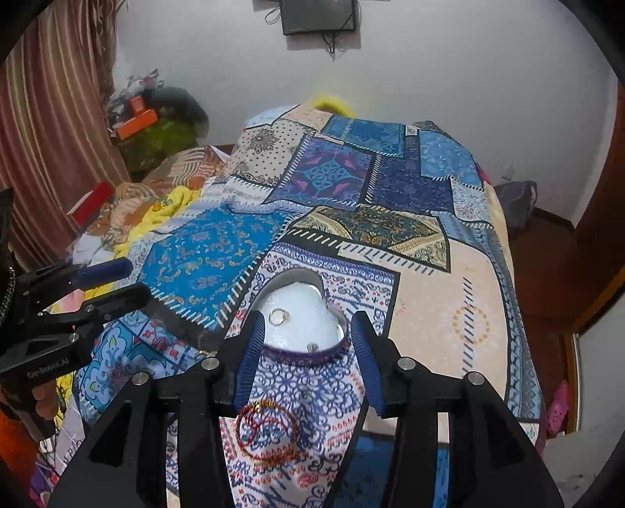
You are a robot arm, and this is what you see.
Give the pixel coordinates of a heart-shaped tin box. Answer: [300, 312]
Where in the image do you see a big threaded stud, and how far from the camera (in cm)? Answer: not in the image
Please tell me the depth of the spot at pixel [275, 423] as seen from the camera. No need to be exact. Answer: 18 cm
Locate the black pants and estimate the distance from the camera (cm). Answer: not in the image
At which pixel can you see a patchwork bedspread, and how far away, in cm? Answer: [429, 297], 27 cm
